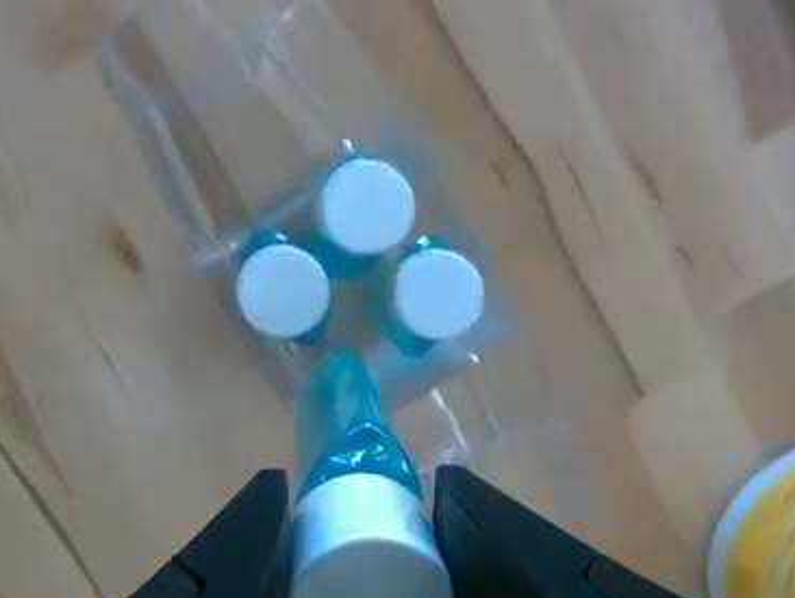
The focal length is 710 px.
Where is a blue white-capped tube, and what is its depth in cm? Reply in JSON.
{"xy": [437, 281], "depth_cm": 17.5}
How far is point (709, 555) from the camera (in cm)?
29.6
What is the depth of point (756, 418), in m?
0.29
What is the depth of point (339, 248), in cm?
17.7
